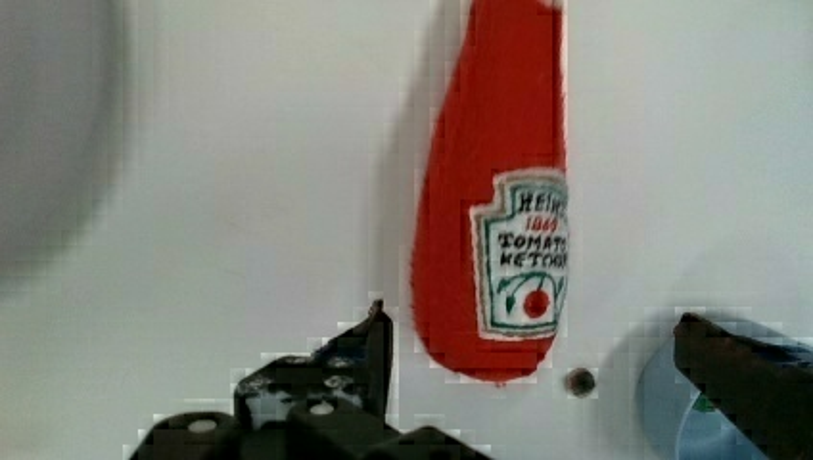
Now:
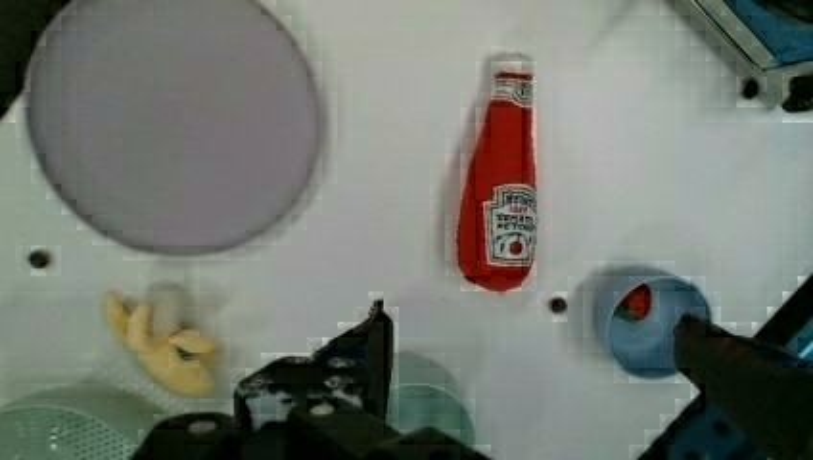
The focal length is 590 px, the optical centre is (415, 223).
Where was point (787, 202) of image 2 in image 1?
out of view
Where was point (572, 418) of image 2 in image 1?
out of view
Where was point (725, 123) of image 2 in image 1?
out of view
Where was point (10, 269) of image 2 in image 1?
out of view
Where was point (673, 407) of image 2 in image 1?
out of view
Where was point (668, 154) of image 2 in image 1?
out of view
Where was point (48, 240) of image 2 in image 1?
out of view
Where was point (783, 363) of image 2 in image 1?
on the gripper
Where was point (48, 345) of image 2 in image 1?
out of view
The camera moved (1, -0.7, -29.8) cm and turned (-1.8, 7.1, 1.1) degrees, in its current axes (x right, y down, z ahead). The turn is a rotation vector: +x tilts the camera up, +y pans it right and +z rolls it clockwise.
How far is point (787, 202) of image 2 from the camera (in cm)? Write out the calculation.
Match in image 1: out of view, so can't triangulate
Estimated depth ≈ 47.7 cm
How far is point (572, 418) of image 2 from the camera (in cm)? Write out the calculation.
Match in image 1: out of view, so can't triangulate
Estimated depth ≈ 47.3 cm
